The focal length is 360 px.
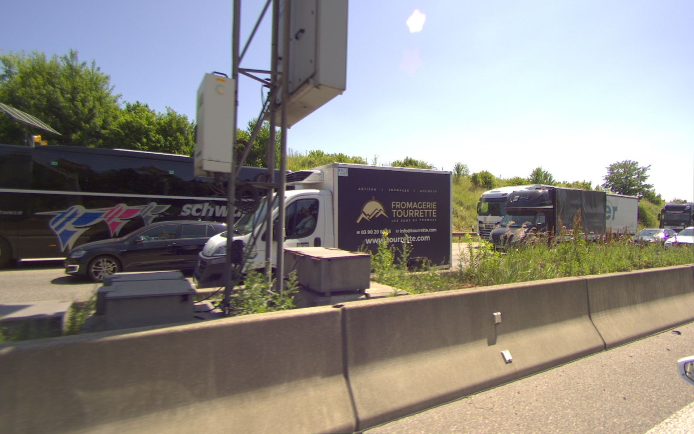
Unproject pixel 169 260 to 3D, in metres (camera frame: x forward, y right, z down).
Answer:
(9.24, -4.68, 1.01)

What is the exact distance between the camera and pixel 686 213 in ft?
119

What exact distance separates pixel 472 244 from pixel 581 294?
169 cm

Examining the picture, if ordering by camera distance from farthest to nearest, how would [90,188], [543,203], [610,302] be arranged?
[543,203], [90,188], [610,302]

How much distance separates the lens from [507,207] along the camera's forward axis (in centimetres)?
1836

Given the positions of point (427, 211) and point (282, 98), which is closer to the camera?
point (282, 98)

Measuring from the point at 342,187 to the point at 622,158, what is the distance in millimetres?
82591

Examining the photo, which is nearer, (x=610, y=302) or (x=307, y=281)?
(x=307, y=281)

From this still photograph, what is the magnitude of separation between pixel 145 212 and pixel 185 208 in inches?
48.1

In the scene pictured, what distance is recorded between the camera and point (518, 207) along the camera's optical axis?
17916 mm

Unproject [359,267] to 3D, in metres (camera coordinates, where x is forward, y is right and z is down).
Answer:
(3.19, 0.08, 0.41)

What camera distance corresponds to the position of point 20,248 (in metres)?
10.4

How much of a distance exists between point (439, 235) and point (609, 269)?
3558 mm

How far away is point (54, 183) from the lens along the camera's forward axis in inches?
421

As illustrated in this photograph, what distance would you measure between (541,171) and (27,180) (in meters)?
48.9

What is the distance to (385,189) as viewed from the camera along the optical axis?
7.47 m

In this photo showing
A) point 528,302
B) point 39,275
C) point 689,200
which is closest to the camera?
point 528,302

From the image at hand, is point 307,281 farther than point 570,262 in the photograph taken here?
No

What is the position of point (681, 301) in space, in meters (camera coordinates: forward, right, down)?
(5.89, 5.50, 1.30)

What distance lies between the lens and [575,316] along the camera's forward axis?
4.33m

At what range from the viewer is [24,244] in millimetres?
10353

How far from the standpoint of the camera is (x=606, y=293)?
4.76 m

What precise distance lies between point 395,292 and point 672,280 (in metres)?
5.49
